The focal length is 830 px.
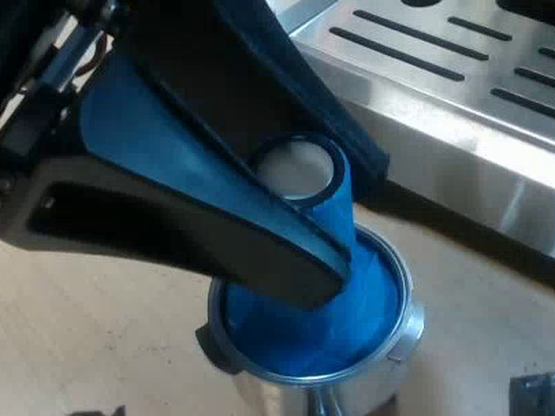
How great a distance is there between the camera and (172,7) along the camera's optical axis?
7.47 inches

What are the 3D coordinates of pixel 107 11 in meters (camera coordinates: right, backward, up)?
(-0.036, -0.181, 0.041)

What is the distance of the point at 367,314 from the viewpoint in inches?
8.90

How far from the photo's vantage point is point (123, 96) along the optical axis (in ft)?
0.52

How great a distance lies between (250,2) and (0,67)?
61 millimetres

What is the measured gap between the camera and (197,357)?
30.8 centimetres

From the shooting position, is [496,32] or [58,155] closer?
[58,155]

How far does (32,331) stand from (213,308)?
0.12 meters

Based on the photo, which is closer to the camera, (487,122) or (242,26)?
(242,26)

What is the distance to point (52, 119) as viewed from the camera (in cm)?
16.4

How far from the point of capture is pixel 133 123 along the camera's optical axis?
0.521 ft

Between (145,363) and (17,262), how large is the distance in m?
0.09

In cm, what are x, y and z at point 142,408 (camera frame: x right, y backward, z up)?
(-4.8, -29.5, -7.1)

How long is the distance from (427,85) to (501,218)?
0.193 ft

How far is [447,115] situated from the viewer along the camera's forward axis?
30.5cm

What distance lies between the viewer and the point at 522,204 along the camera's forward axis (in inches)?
11.28

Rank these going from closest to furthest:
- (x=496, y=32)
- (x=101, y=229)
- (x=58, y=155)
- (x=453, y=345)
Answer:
(x=58, y=155)
(x=101, y=229)
(x=453, y=345)
(x=496, y=32)

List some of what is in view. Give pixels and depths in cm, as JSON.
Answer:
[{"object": "tamper", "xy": [315, 318], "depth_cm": 21.9}, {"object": "metal holder", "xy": [264, 396], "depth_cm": 23.6}]
